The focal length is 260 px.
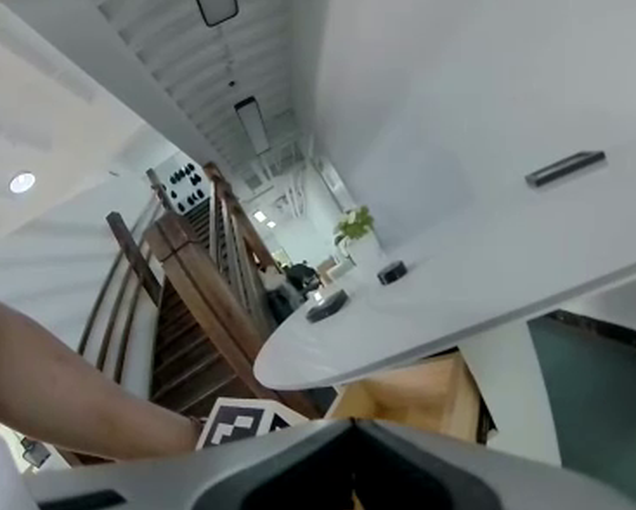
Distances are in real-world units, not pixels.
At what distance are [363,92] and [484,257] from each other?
5.556 feet

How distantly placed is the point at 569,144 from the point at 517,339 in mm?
690

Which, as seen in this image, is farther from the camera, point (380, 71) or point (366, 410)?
point (380, 71)

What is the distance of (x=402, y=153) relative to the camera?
1.569 metres

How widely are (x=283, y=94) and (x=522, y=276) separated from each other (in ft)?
10.910

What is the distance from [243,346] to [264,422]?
3.029 feet

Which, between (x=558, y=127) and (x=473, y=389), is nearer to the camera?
(x=473, y=389)

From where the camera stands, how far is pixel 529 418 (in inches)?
12.42

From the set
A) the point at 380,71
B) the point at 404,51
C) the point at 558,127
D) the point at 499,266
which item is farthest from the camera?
the point at 380,71

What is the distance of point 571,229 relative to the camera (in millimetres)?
191

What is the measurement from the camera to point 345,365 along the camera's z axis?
0.237 metres

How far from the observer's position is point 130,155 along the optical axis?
4.881m

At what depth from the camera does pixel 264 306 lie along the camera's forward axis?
1945 mm

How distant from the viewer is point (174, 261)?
1.009 meters

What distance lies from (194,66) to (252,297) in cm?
187.1

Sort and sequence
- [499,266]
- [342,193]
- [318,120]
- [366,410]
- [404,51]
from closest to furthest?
1. [499,266]
2. [366,410]
3. [404,51]
4. [318,120]
5. [342,193]

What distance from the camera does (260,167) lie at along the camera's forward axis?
4.297m

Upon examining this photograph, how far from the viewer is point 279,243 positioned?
4842mm

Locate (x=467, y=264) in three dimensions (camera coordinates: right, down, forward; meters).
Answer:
(0.177, 0.008, 0.280)

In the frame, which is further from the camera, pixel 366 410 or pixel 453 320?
pixel 366 410

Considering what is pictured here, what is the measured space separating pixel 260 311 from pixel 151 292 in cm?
200.8

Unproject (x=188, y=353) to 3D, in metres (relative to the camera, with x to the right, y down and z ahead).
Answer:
(-1.155, 0.819, 2.106)

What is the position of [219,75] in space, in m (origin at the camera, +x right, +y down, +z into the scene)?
(-0.893, -1.569, 2.078)
